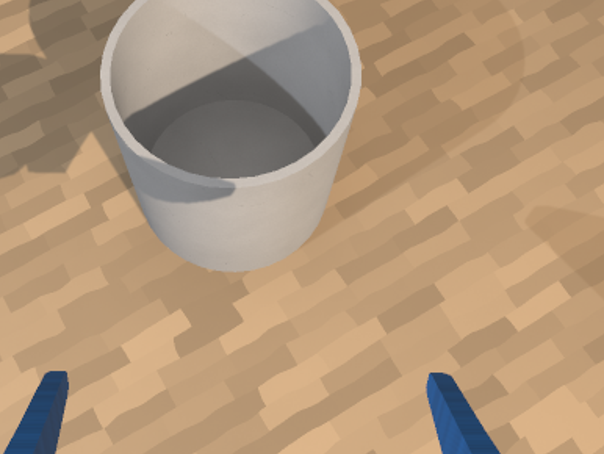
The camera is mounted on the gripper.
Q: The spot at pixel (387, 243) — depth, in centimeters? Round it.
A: 28 cm
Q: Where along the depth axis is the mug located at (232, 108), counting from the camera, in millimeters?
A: 290 mm
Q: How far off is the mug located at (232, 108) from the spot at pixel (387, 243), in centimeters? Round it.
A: 9 cm
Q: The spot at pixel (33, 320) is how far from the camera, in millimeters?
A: 253 mm
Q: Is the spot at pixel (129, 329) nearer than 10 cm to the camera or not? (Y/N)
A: N
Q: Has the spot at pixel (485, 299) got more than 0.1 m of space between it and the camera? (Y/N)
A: Y
